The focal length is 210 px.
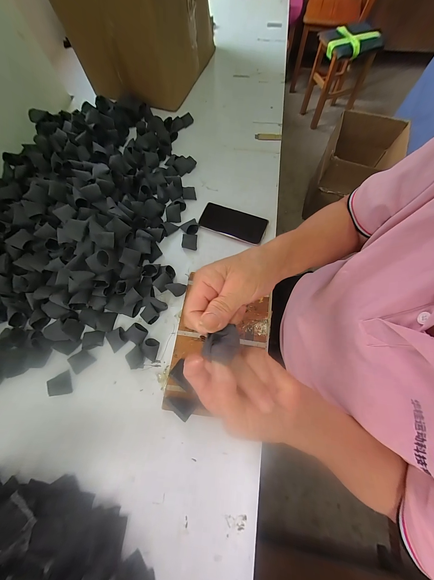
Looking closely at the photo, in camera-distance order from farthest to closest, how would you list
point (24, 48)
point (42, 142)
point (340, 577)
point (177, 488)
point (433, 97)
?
point (433, 97)
point (340, 577)
point (24, 48)
point (42, 142)
point (177, 488)

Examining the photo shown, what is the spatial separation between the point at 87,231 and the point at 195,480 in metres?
0.498

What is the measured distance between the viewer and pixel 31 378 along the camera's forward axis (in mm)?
419

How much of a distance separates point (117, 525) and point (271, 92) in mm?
1187

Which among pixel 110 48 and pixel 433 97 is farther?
pixel 433 97

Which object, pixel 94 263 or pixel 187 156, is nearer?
pixel 94 263

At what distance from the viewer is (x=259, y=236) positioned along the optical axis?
0.494 meters

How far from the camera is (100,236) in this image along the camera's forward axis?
0.392m

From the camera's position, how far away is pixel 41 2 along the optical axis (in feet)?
1.727

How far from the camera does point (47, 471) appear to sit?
36.9 cm

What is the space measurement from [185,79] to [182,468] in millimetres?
1116

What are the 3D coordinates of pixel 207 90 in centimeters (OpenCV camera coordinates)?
(-3.0, -62.9, 65.5)

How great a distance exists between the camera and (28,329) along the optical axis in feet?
1.475

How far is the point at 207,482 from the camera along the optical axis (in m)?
0.350

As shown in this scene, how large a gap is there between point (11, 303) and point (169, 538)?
527 mm

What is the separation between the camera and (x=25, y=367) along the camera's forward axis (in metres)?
0.421

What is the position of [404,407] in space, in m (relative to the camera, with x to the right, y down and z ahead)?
(0.172, 0.107, 0.185)

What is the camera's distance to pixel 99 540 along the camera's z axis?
1.051 feet

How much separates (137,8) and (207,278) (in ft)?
2.755

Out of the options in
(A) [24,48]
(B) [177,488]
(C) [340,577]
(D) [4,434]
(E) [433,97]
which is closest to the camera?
(B) [177,488]

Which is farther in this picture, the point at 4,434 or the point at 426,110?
the point at 426,110

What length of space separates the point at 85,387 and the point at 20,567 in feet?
0.729

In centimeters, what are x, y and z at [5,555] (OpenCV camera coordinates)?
(-28.3, 35.5, 28.8)
